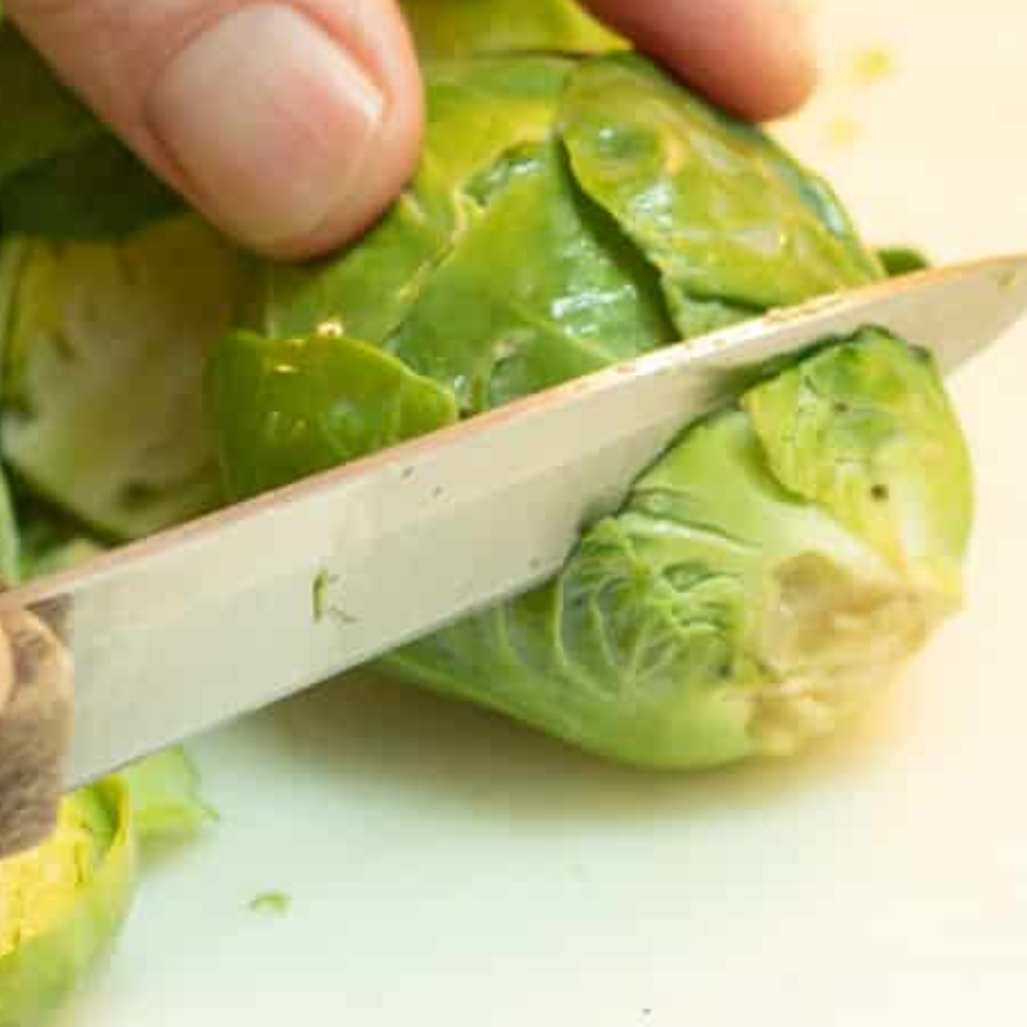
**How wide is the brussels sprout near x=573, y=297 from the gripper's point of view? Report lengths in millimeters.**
40

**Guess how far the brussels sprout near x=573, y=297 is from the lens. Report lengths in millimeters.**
353

